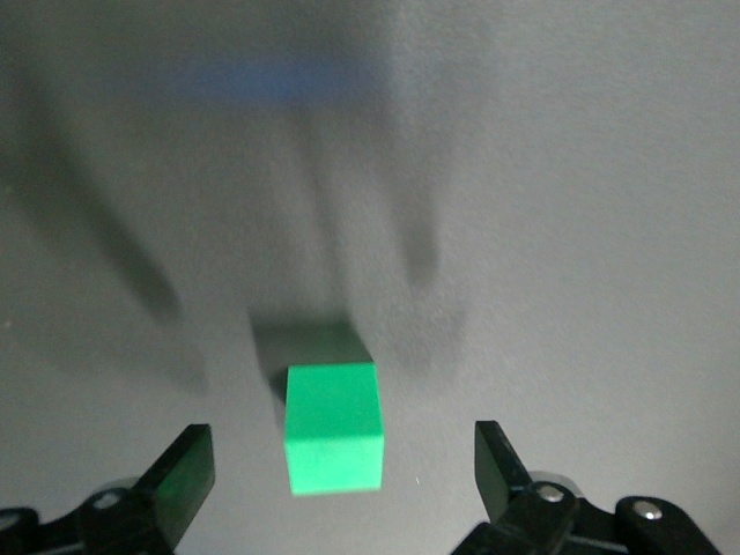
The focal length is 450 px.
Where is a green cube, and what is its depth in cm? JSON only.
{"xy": [334, 428], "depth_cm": 15.9}
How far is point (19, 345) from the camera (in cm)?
15.7
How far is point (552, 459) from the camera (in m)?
0.241
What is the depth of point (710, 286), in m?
0.172
